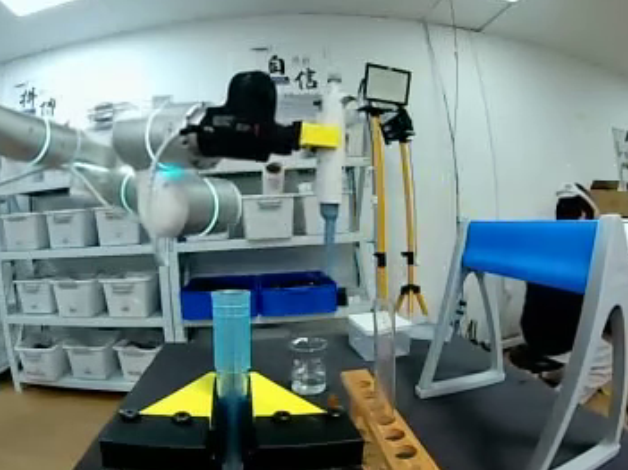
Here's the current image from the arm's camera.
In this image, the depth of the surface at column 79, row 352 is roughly 188 centimetres.
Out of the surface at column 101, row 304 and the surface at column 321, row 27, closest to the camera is the surface at column 101, row 304.
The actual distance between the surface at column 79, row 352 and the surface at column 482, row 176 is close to 315 centimetres.
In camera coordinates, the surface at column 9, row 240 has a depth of 180 centimetres.
